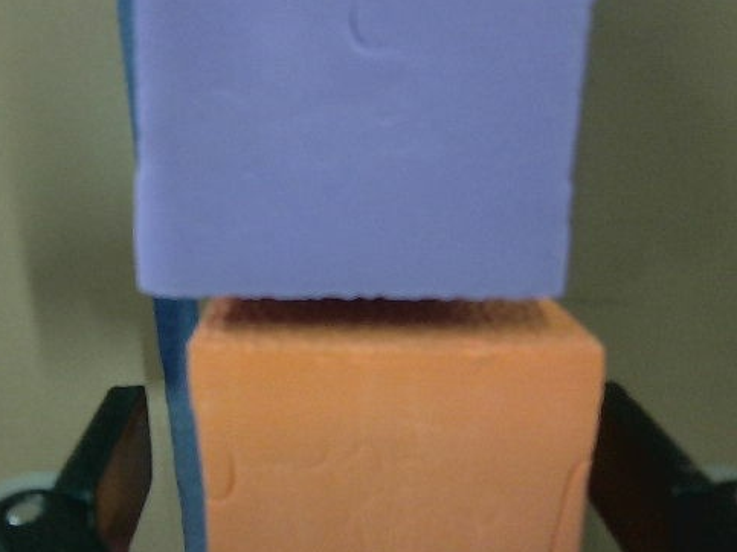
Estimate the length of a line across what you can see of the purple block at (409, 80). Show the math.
Physical size ≈ 5.5 cm
Opposite edges: (138, 80), (582, 80)
Size in the image = 582 - 138 = 444 px
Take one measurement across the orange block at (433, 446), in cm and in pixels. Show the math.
Physical size ≈ 5.7 cm
Opposite edges: (200, 446), (592, 446)
Size in the image = 592 - 200 = 392 px
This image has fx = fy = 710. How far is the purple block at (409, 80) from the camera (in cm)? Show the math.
Distance from the camera = focal length × physical size / size in the image = 710 × 5.5 / 444 = 8.8 cm
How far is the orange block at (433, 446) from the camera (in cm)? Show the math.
Distance from the camera = focal length × physical size / size in the image = 710 × 5.7 / 392 = 10.3 cm
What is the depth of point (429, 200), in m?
0.09
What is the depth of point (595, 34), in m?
0.15
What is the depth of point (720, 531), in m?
0.09
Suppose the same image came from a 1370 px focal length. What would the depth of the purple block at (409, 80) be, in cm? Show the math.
Distance from the camera = focal length × physical size / size in the image = 1370 × 5.5 / 444 = 17.0 cm
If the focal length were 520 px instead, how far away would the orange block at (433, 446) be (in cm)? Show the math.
Distance from the camera = focal length × physical size / size in the image = 520 × 5.7 / 392 = 7.6 cm
